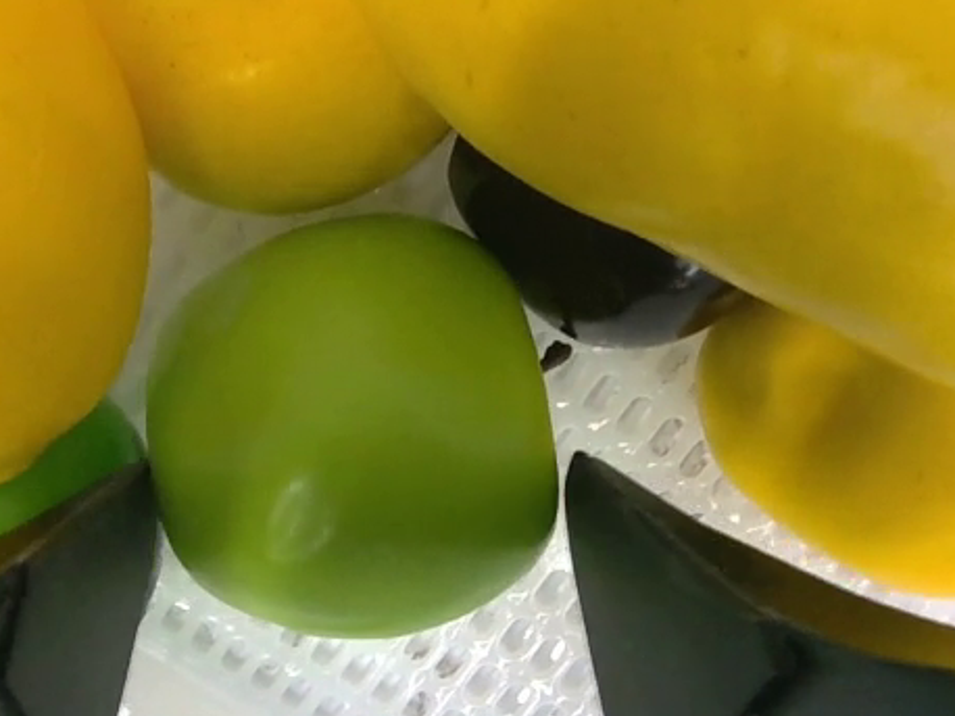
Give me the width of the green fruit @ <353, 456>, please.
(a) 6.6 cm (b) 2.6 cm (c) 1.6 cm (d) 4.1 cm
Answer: (a)
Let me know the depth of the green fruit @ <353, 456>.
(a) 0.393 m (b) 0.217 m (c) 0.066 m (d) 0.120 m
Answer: (d)
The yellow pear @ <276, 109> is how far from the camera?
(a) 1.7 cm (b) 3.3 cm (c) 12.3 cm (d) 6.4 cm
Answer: (c)
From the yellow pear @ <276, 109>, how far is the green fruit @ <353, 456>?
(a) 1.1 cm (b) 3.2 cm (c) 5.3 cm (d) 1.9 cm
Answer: (c)
